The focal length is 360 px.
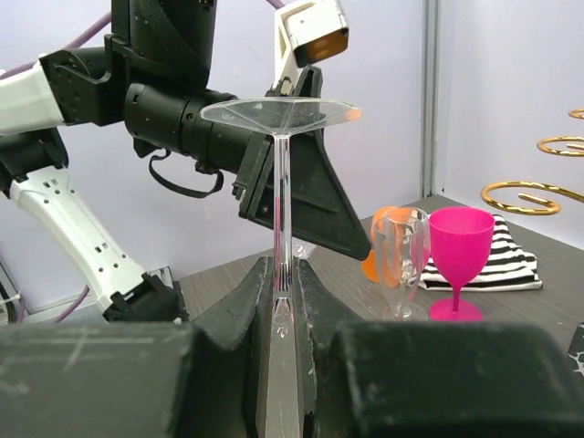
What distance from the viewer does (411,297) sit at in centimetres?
53.8

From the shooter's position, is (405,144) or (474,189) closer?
(474,189)

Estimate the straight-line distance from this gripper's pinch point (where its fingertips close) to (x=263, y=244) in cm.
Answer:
73.9

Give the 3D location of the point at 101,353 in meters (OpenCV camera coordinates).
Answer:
(-0.017, 0.012, 0.032)

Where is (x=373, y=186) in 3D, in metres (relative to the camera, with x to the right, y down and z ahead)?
(0.229, -0.097, 0.950)

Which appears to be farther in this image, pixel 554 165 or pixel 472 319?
pixel 554 165

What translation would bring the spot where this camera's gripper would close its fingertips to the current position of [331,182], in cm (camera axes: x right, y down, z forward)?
(3.0, -4.3, 7.3)

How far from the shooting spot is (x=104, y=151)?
26.86 inches

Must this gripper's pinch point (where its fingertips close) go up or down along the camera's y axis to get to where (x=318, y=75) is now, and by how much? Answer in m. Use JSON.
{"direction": "up", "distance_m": 0.105}

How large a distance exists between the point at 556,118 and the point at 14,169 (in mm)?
868

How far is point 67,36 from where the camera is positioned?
1.961 feet

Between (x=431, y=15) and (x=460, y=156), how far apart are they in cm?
33.3

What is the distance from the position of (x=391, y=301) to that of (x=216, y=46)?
1.860ft

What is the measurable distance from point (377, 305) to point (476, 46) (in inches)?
23.54

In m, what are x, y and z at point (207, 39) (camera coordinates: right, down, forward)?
(-0.054, -0.124, 0.241)

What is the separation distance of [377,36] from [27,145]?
2.359ft

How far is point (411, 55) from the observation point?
2.803 feet

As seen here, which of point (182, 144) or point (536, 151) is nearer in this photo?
point (182, 144)

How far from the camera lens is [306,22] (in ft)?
0.807

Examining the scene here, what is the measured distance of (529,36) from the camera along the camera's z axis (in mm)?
659

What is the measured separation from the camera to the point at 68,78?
280mm

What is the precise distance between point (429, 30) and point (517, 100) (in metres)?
0.268

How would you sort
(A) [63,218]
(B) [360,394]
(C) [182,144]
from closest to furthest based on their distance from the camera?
(B) [360,394] → (C) [182,144] → (A) [63,218]

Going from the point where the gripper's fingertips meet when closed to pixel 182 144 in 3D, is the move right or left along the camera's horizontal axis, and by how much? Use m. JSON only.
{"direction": "left", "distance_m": 0.077}

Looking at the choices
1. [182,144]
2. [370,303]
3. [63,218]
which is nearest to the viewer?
[182,144]

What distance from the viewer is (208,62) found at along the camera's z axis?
25.2cm

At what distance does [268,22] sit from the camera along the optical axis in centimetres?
70.7
